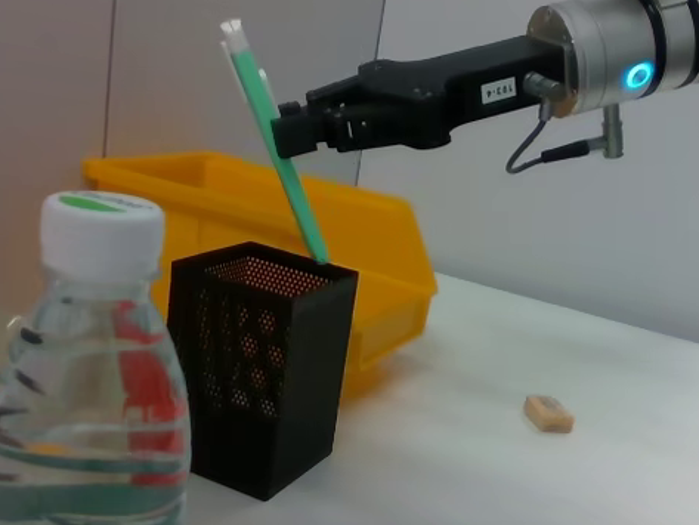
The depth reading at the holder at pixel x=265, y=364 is 0.437 m.
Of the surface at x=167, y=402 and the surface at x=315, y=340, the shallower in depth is the surface at x=167, y=402.
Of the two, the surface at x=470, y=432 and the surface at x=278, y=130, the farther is the surface at x=470, y=432.
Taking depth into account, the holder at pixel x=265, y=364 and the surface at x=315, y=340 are 0.030 m apart.
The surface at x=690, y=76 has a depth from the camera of 0.470 m.
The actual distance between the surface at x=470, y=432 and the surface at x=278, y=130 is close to 0.237 m.
